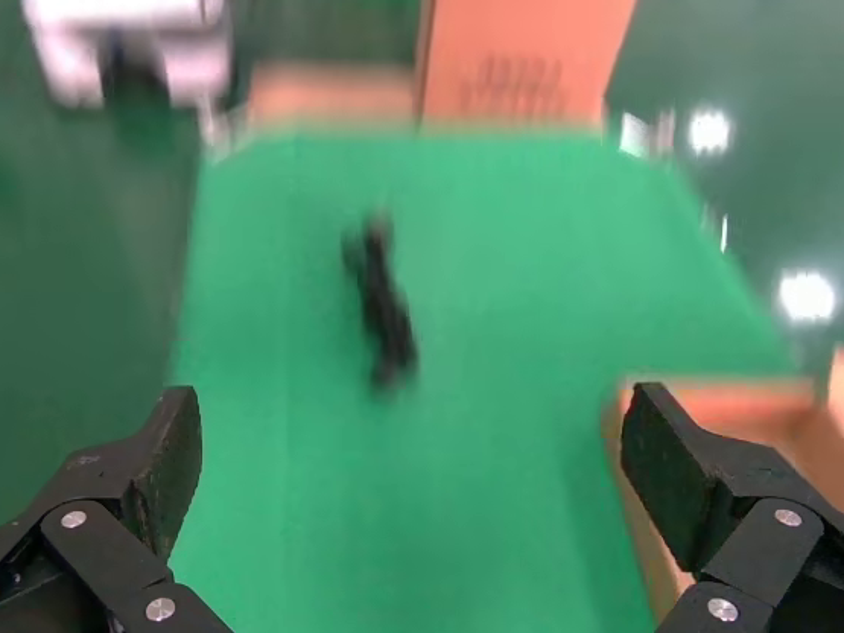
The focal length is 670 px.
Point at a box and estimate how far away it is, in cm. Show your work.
Pixel: (514, 54)
Edges: (418, 64), (613, 64)
Span in the image = 613 - 418 = 195 px
Physical span ≈ 35.4 cm
Distance from the camera = focal length * physical span / span in the image = 670 * 35.4 / 195 = 121.6 cm
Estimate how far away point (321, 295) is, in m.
0.658
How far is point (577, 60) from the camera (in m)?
1.194
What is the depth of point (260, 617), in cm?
46.5
